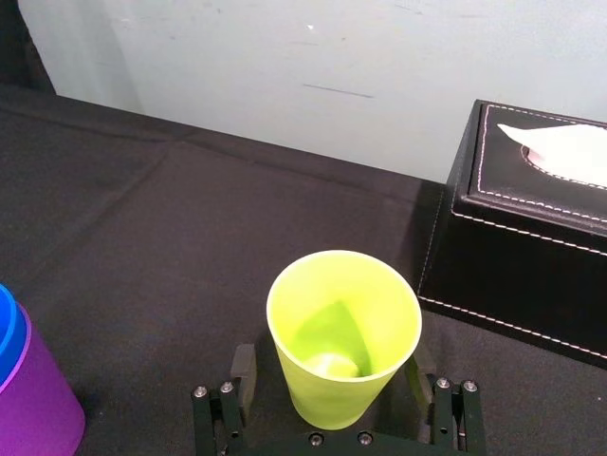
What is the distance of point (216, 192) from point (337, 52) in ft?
1.162

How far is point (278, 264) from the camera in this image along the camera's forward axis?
0.278 metres

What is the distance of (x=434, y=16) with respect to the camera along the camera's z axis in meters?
0.487

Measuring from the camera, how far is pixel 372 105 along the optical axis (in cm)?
59.8

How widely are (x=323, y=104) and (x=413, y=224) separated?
38.5 cm

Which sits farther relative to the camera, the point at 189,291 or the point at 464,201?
the point at 189,291

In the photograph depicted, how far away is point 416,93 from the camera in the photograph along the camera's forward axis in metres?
0.560

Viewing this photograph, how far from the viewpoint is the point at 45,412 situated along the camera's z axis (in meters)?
0.151

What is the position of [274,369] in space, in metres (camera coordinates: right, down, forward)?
(-0.019, 0.080, 0.220)

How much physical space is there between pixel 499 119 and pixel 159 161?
0.979 ft

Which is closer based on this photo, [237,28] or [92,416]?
[92,416]

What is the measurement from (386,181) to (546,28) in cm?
31.1

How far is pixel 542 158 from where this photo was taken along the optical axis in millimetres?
214

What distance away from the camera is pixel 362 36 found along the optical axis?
537 millimetres

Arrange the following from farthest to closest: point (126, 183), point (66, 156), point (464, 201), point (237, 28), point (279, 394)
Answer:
point (237, 28)
point (66, 156)
point (126, 183)
point (279, 394)
point (464, 201)

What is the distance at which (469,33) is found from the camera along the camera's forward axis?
1.590 ft

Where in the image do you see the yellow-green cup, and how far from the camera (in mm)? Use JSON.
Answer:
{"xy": [341, 332], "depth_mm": 206}

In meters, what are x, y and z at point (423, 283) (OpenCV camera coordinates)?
(0.074, 0.032, 0.239)
